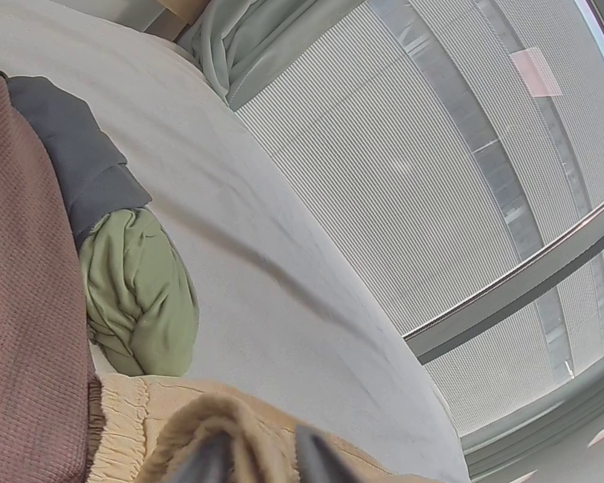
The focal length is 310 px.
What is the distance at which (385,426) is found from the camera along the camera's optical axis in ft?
1.638

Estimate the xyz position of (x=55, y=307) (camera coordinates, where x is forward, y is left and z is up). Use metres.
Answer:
(0.124, 0.122, -0.031)

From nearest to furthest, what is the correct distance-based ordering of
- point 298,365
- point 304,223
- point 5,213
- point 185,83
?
1. point 5,213
2. point 298,365
3. point 185,83
4. point 304,223

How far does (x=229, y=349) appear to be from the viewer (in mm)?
278

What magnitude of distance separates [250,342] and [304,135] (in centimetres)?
98.7

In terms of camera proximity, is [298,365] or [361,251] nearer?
[298,365]

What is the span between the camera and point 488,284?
4.438ft

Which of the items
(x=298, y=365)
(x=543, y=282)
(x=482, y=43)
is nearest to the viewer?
(x=298, y=365)

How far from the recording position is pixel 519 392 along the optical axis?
4.617 ft

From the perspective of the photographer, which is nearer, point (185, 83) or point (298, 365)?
point (298, 365)

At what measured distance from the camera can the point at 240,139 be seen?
843 millimetres

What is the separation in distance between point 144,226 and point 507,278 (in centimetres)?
157.4

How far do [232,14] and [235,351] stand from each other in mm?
956

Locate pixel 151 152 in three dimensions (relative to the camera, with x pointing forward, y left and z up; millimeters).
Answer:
(358, 184, 115)

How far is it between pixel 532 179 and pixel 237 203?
130.5 cm

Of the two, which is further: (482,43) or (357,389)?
(482,43)

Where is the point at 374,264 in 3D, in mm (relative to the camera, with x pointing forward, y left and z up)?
(1323, -309, -93)

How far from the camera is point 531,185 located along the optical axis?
120.2cm

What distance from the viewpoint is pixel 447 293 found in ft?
4.492

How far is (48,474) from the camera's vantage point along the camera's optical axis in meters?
0.076

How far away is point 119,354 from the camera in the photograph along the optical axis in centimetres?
16.9

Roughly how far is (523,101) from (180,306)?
1455mm

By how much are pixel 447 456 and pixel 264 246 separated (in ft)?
2.971
